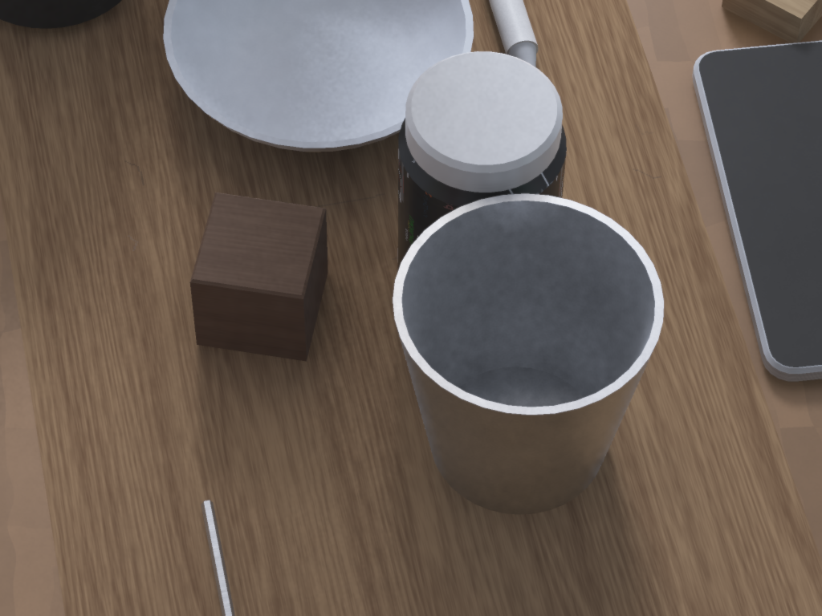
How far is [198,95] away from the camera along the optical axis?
3.323 feet

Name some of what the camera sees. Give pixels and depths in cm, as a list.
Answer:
- cup (525,342): 95.5 cm
- bowl (311,64): 104.9 cm

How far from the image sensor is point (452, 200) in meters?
0.914

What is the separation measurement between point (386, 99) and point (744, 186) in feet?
0.483

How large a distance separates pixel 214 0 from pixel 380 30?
69 mm

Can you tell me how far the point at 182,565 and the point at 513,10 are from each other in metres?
0.279

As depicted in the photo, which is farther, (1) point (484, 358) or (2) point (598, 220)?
(1) point (484, 358)

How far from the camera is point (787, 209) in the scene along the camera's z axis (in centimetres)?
100.4

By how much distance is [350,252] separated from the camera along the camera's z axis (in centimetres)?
100.0

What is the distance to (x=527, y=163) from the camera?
90.2 cm

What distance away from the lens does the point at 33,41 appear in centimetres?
106.1

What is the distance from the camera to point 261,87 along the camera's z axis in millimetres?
1042

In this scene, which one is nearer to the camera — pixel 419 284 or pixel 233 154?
pixel 419 284

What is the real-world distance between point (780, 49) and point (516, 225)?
193mm

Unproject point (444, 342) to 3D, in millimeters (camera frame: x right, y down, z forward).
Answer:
(12, 13, 936)

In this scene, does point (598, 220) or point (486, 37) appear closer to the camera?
point (598, 220)

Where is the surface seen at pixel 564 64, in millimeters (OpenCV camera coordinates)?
(62, -99, 1056)

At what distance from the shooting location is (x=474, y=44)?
106.1 centimetres
